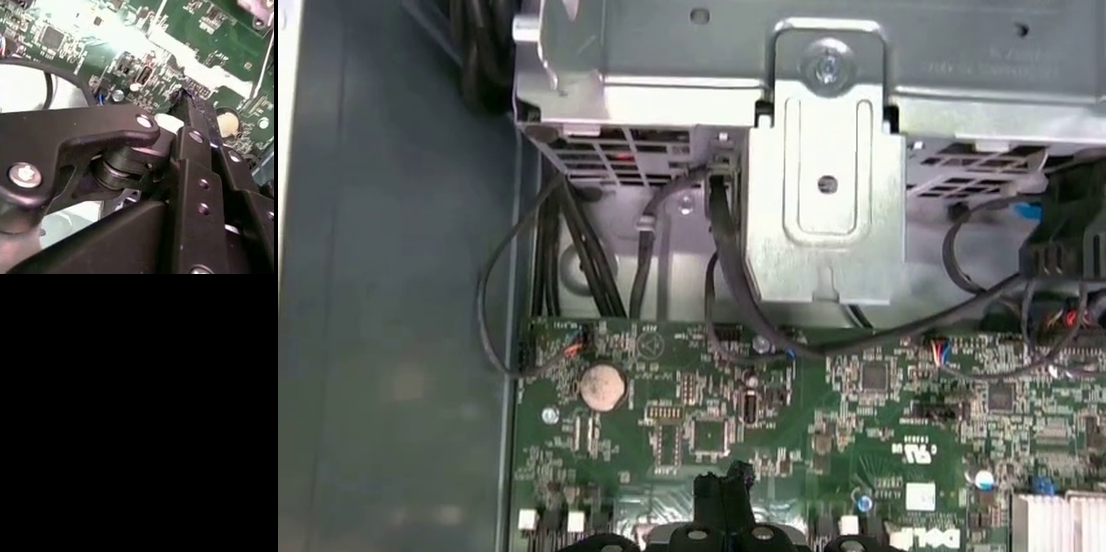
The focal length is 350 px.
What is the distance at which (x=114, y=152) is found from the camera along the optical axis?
11.1 cm

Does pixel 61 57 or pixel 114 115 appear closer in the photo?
pixel 114 115

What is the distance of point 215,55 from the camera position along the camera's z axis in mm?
215

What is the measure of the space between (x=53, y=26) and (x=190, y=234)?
0.177 metres

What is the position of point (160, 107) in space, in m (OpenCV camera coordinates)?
(0.017, -0.020, 0.239)

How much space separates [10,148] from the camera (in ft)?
0.263

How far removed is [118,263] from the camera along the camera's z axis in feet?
0.229

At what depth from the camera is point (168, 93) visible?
0.232 meters

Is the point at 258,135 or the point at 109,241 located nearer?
the point at 109,241

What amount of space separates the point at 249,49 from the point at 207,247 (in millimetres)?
167

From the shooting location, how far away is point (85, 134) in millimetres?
98

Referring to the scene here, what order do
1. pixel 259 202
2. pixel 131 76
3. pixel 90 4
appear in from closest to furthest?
pixel 259 202
pixel 90 4
pixel 131 76

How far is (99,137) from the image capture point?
0.101 meters

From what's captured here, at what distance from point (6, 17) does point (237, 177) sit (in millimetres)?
172

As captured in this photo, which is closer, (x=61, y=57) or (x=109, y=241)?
(x=109, y=241)

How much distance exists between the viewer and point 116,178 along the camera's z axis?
114mm

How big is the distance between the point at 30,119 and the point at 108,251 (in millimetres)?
41

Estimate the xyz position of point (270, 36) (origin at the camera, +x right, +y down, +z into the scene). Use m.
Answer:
(0.081, -0.061, 0.205)

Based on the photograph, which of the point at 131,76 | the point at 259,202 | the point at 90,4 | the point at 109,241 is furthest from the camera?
the point at 131,76

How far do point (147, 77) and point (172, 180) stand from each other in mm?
124

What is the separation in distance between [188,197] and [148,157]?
3.0 centimetres

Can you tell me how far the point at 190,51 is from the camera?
215 millimetres

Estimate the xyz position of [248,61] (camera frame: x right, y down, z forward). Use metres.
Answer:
(0.070, -0.048, 0.215)
